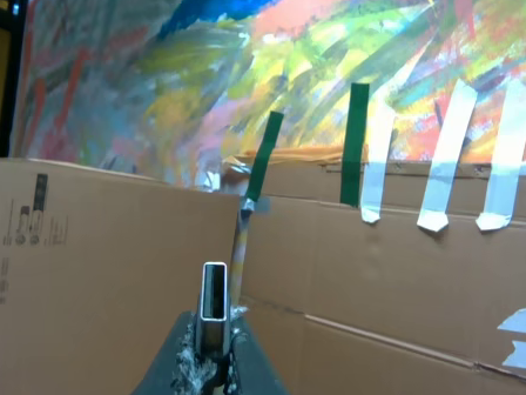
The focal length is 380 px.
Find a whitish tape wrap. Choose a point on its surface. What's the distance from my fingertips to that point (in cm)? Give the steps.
Where the fingertips would meet: pixel (215, 331), depth ≈ 9.5 cm
Whitish tape wrap: pixel (433, 219), depth ≈ 78.9 cm
Ahead = object depth - fingertip depth = 78.9 - 9.5 = 69.4 cm
Right of the fingertips ≈ 44.6 cm
Down from the fingertips ≈ 1.3 cm
Total distance = √(ahead² + right² + down²) = √(69.4² + 44.6² + 1.3²) = 82.5 cm
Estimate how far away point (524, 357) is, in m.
0.682
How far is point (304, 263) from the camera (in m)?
0.953
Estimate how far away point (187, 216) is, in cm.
89.9
